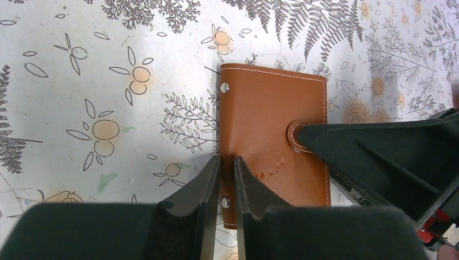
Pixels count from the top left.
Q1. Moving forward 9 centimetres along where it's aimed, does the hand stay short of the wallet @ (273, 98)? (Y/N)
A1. N

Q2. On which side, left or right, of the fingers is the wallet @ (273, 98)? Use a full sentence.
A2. Compared with the jaws, the wallet @ (273, 98) is off to the right.

